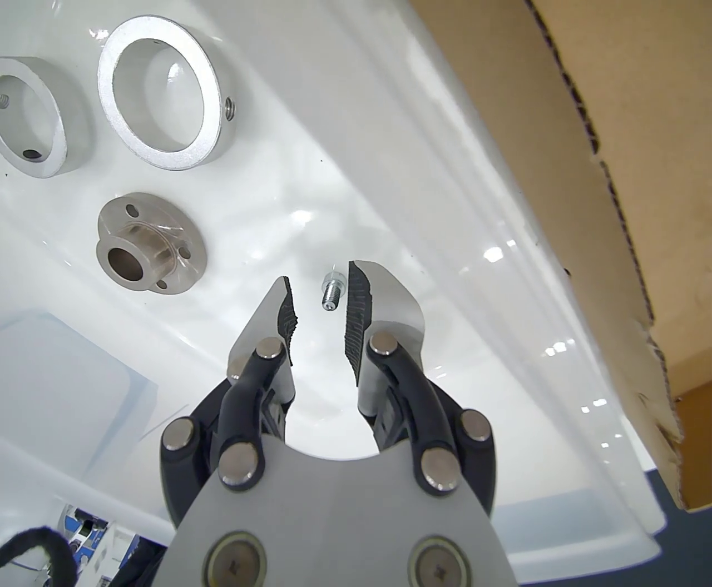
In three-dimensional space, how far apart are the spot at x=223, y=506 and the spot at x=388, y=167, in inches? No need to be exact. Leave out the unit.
5
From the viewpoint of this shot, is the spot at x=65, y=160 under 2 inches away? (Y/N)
N
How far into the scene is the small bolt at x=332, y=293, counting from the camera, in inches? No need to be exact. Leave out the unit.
5
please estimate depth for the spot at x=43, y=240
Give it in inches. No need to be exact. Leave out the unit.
6
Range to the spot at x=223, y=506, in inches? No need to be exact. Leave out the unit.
2
